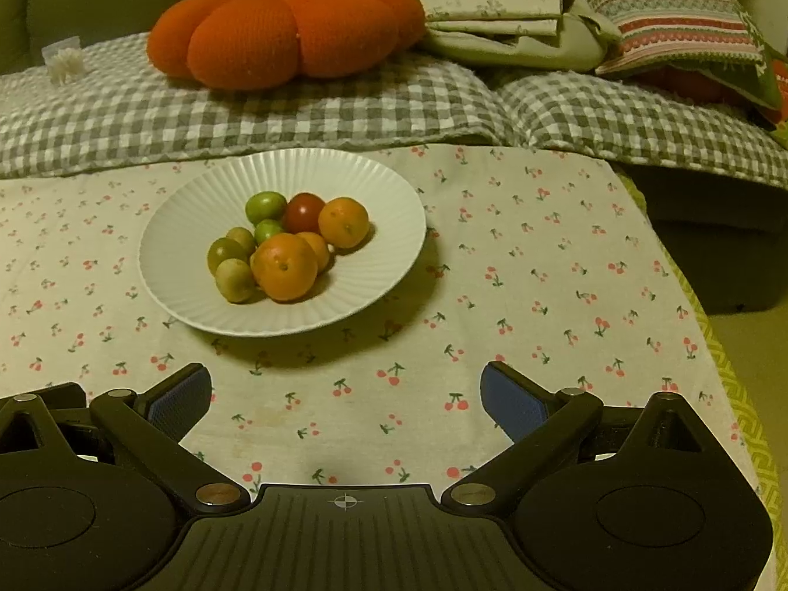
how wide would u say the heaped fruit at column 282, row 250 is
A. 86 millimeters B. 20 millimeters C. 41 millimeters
C
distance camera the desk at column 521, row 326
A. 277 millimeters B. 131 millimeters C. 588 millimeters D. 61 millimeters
A
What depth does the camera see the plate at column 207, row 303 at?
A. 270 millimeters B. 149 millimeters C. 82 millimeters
A
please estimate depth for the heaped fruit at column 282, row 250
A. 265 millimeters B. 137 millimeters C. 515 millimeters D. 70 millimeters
A
